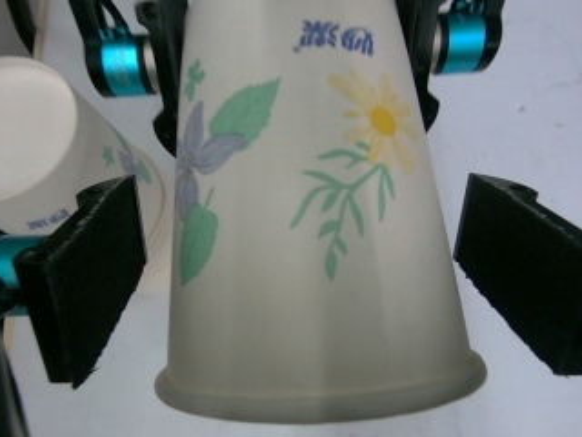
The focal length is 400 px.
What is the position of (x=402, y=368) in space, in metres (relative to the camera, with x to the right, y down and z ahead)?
(0.017, 0.023, 0.062)

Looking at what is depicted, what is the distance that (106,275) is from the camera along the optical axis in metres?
0.08

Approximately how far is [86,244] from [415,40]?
8.7 centimetres

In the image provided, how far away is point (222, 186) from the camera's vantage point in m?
0.07

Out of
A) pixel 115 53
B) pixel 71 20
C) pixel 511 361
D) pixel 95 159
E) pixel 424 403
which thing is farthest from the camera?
pixel 71 20

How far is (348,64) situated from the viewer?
2.85 inches

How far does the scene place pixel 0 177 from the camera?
0.12 m

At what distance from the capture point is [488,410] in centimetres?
27.0

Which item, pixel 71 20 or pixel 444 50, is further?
pixel 71 20

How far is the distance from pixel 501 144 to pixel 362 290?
32.2cm

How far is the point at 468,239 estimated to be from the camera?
9.6 centimetres

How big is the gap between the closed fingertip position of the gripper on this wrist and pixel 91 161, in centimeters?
8.2

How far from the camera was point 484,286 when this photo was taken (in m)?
0.09

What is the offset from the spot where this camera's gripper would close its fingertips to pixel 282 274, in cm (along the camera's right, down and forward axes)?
(-0.4, 0.2, -5.0)

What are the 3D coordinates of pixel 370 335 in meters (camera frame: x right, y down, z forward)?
(0.012, 0.018, 0.062)

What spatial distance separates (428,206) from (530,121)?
32.7 centimetres

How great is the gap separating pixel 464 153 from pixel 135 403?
0.31 meters

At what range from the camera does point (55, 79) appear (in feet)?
0.43

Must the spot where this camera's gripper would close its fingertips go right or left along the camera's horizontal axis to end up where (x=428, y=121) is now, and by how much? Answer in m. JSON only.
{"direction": "right", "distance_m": 0.035}

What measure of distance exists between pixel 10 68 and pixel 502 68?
0.37 meters

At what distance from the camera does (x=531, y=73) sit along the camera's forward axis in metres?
0.36

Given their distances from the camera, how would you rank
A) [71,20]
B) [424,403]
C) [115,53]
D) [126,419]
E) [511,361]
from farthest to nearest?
[71,20] → [511,361] → [126,419] → [115,53] → [424,403]

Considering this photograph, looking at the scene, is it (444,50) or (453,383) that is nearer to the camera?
(453,383)

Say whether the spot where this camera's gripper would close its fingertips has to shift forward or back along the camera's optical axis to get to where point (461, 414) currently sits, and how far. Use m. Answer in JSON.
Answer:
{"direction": "forward", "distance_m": 0.156}

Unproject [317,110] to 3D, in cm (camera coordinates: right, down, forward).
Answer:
(0.5, -1.9, 7.0)

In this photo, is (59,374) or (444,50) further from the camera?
(444,50)

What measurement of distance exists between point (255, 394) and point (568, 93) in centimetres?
40.3
